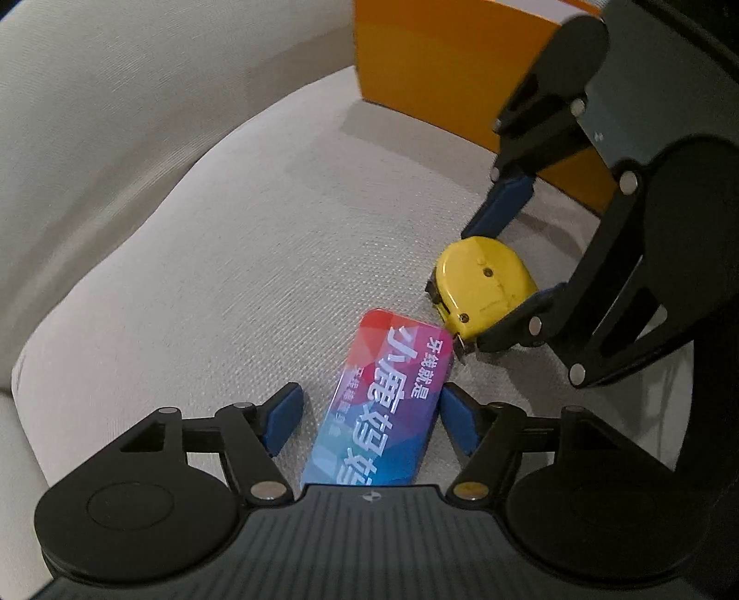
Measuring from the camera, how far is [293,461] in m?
0.136

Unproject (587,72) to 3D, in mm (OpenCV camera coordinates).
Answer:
(70, -76, 76)

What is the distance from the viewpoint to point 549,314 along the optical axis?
100 mm

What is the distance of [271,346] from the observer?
0.548 ft

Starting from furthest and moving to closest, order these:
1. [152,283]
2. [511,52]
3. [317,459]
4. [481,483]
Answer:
[152,283]
[511,52]
[317,459]
[481,483]

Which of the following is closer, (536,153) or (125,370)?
(536,153)

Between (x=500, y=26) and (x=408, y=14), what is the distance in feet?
0.201

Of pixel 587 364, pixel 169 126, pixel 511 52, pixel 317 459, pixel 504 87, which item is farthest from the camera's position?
pixel 169 126

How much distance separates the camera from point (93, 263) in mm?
225

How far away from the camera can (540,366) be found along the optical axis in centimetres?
15.2

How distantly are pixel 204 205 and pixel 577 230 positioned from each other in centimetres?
25.8

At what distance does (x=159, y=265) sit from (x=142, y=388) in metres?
0.087

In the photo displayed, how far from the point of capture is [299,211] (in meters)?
0.207

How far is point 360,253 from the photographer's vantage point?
7.44 inches

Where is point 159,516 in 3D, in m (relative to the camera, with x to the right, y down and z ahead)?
(-0.039, 0.038, 0.045)

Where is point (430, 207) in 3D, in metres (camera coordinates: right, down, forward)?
(0.035, -0.059, 0.201)

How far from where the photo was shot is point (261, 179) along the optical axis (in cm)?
22.7

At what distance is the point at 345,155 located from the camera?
230mm

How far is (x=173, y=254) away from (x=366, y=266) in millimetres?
134

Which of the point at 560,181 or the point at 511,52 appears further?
the point at 560,181

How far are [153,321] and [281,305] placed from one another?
0.088 meters

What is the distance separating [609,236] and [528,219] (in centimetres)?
12.7

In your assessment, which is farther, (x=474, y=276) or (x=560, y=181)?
(x=560, y=181)
